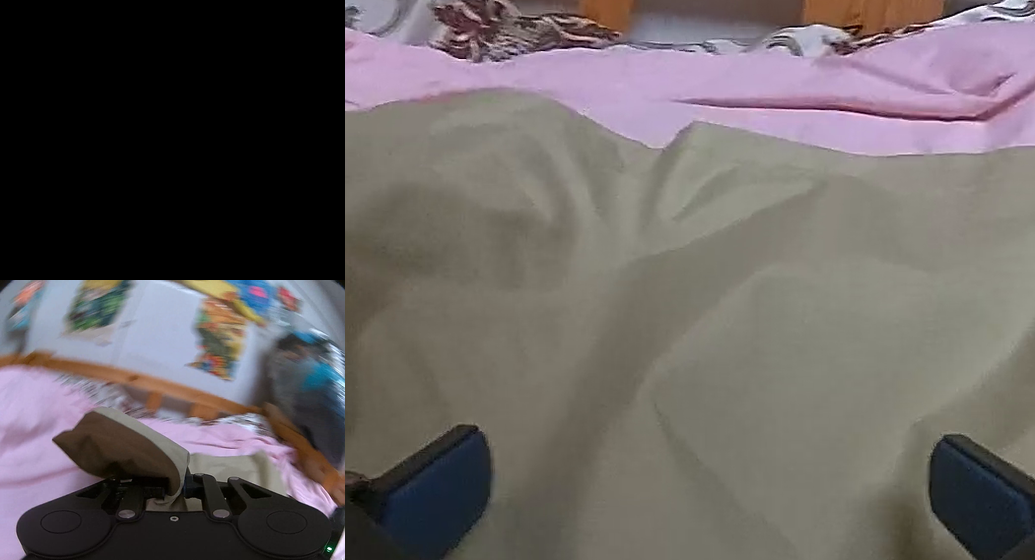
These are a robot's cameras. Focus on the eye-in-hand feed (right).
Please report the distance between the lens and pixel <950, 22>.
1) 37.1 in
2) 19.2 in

2)

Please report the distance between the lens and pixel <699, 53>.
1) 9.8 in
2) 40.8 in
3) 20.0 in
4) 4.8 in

3)

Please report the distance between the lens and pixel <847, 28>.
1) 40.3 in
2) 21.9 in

2)

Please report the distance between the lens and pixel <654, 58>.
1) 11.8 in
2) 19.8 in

2)

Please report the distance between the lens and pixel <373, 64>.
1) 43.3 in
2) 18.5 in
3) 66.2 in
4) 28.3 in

2)

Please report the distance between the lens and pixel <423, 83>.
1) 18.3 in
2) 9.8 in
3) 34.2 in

1)

